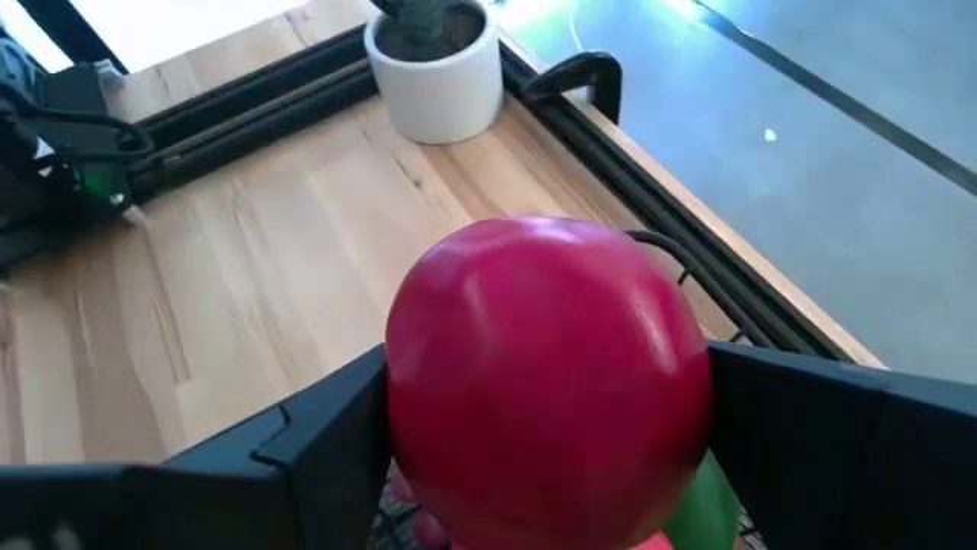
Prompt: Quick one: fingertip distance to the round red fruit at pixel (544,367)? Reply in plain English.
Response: About 3.5 cm straight-line.

